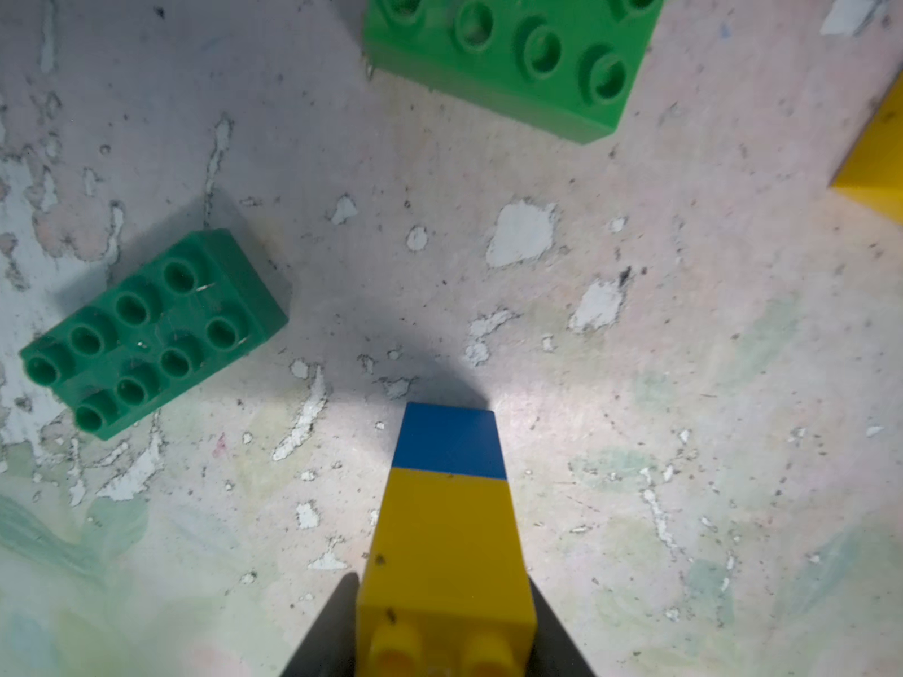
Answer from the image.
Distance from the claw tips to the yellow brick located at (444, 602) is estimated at 0.033 m.
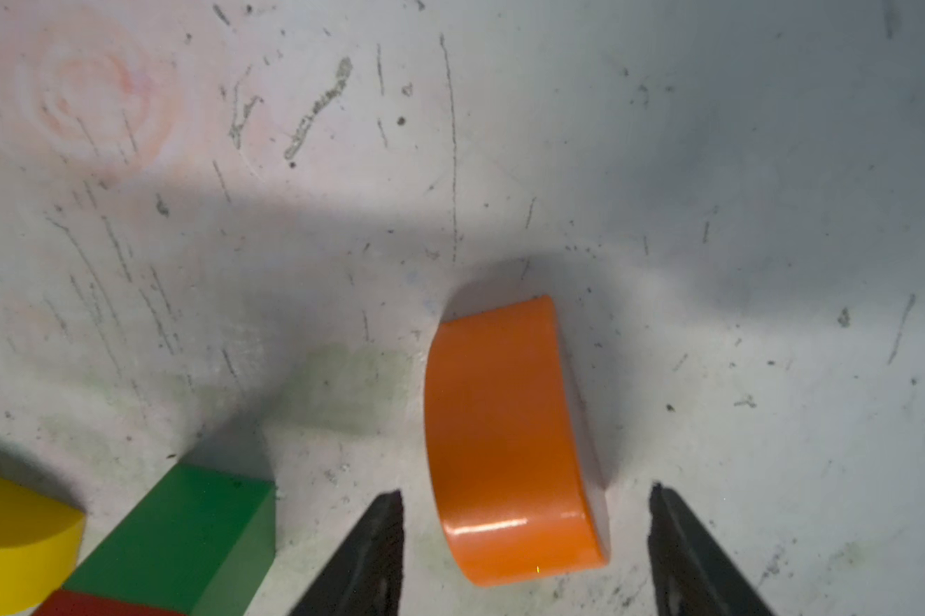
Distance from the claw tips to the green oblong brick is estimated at 0.096 m.
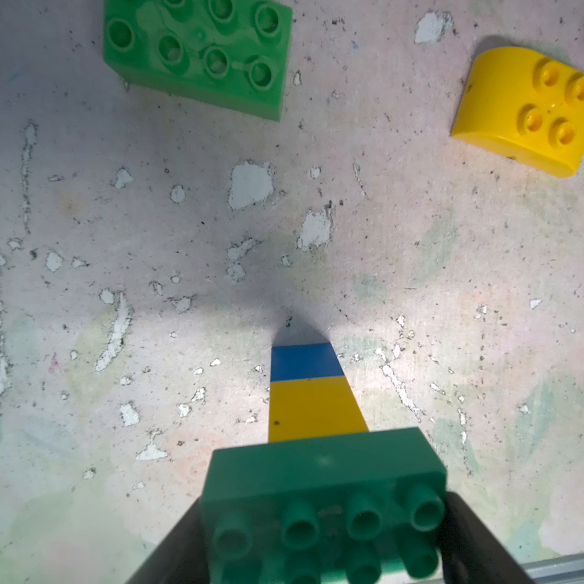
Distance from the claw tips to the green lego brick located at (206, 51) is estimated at 0.147 m.
